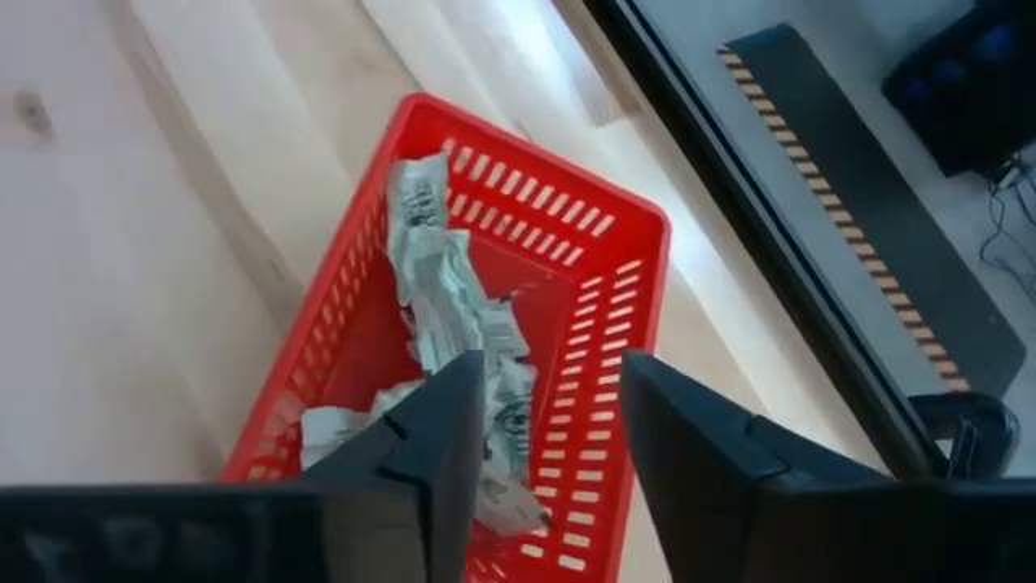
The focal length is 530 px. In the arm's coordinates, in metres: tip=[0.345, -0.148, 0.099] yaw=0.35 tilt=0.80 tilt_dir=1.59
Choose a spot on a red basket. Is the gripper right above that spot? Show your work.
Red basket: pixel (602, 243)
Going straight down, the gripper lands at: (452, 437)
Gap right in the picture ≈ 0.054 m
Gap up in the picture ≈ 0.079 m
Picture right, in the arm's axes = (cos(yaw), sin(yaw)) = (cos(0.35), sin(0.35)) = (0.939, 0.343)
Picture up, in the arm's axes = (-sin(yaw), cos(yaw)) = (-0.343, 0.939)
Move = gap right × picture right + gap up × picture up = 0.054 × (0.939, 0.343) + 0.079 × (-0.343, 0.939) = (0.024, 0.093) m
New position = tip + move = (0.345, -0.148) + (0.024, 0.093) = (0.369, -0.055) m
Distance to move = √(0.024² + 0.093²) = 0.096 m
Lined up (within 0.02 m)? 0.096 ≥ 0.02, so no
